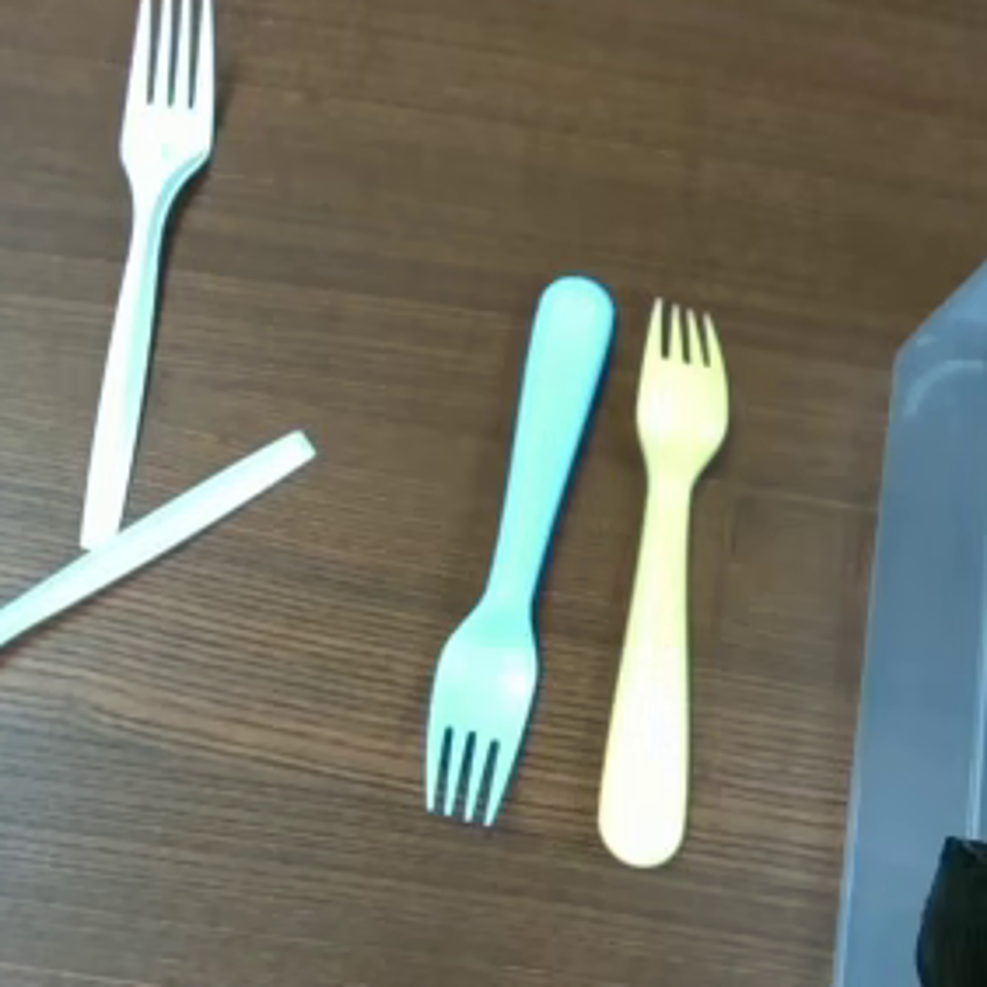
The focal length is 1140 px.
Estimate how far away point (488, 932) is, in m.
0.28
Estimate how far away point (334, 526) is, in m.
0.31
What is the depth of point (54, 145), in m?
0.34
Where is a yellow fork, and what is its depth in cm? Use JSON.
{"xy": [684, 369], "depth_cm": 32.4}
